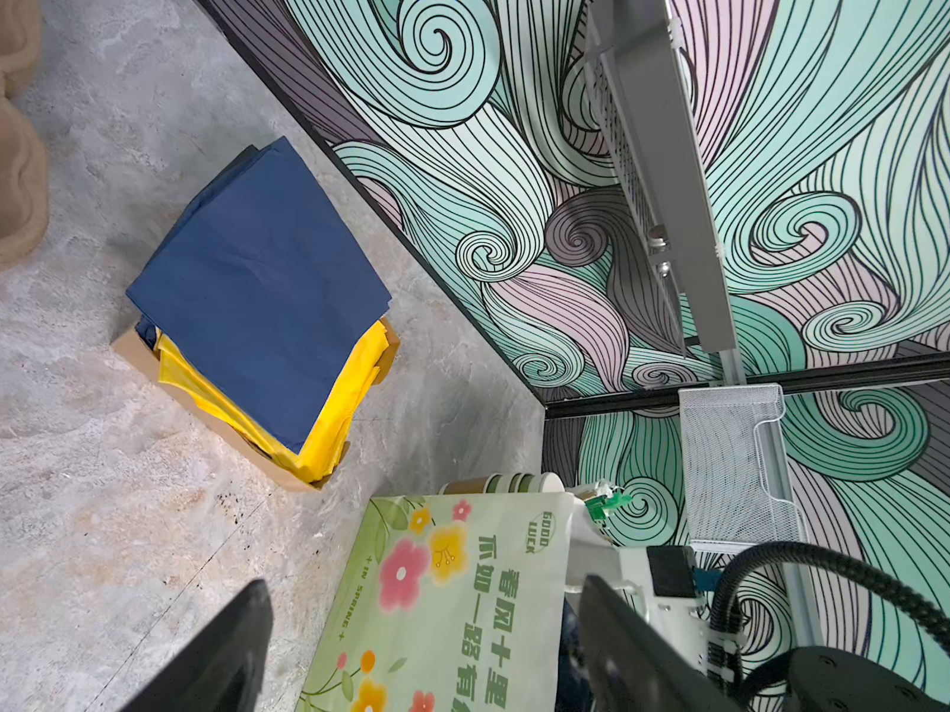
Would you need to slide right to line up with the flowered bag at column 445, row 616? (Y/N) Y
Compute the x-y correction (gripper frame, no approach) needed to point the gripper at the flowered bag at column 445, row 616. 18 mm to the right and 249 mm down
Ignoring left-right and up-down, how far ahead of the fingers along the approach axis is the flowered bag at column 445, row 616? Approx. 157 mm
